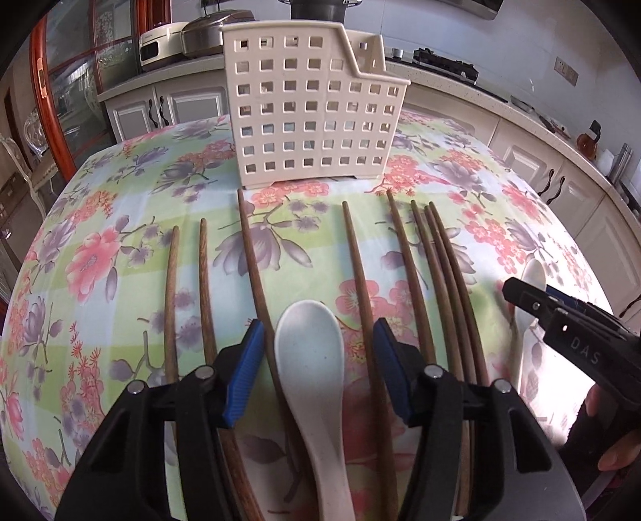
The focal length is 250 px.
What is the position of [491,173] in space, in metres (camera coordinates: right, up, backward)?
(0.272, 0.143, -0.303)

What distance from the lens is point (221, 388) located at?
2.69 inches

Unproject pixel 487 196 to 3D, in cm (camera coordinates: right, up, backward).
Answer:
(21.4, 8.6, -25.4)

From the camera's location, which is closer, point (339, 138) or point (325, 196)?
point (339, 138)

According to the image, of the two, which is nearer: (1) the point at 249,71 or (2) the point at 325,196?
(1) the point at 249,71

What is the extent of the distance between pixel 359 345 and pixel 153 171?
297mm

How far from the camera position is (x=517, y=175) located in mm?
329

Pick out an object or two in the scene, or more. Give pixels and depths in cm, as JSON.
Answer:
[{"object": "white ceramic spoon", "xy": [310, 360], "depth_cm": 11.3}, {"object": "cream perforated plastic caddy", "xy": [317, 108], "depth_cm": 16.6}]

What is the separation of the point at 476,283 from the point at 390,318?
0.285 ft

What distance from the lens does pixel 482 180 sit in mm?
279

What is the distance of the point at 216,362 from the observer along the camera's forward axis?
0.263ft

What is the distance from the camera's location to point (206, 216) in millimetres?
193

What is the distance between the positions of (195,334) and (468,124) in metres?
0.749

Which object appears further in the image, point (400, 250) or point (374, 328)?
point (400, 250)

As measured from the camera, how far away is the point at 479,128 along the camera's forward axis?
1.659 feet

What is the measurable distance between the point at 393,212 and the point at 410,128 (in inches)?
10.18

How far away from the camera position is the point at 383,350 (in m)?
0.099

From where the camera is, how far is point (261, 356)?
0.108m
